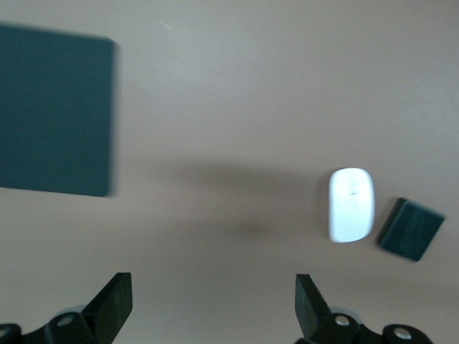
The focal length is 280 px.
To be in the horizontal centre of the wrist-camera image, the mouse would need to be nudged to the left.
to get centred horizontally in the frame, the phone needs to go left.
